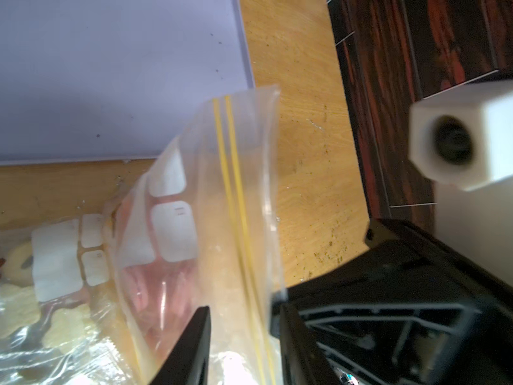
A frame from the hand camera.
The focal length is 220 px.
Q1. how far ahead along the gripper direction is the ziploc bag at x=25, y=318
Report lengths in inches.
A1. 1.2 in

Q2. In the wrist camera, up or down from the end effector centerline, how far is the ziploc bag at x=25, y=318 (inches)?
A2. 1.8 in down

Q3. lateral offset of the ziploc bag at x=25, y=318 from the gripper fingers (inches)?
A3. 5.7 in to the left

